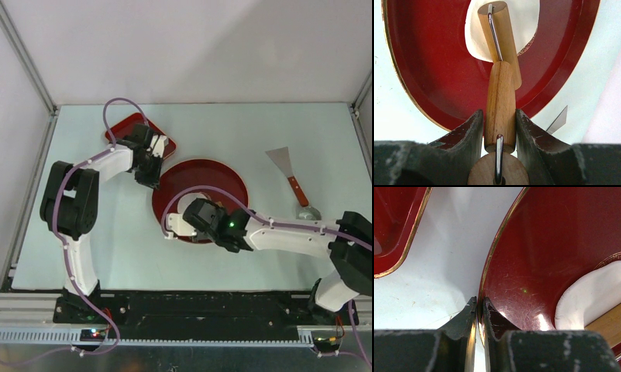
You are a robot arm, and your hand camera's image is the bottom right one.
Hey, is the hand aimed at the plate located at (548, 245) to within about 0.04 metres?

No.

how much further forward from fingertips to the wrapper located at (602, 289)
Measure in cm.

Approximately 2.2 centimetres.

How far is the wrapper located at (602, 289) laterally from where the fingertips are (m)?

Right by 0.129 metres.

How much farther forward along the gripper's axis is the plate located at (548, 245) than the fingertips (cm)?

Approximately 3.1 centimetres.

